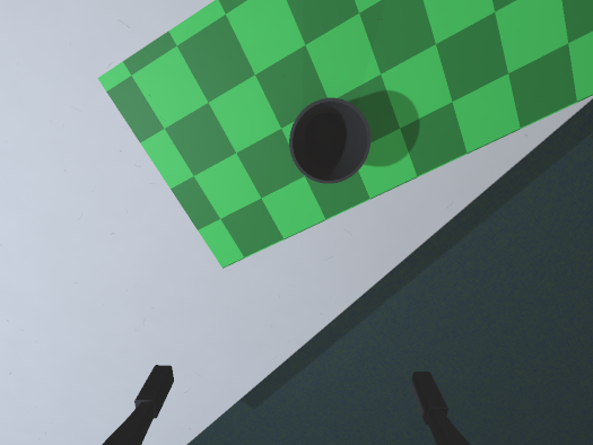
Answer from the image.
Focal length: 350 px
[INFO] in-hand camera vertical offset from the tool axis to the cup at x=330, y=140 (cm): up: 7.2
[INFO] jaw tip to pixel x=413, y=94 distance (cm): 35.3
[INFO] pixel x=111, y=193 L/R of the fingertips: left
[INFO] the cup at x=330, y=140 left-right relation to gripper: right
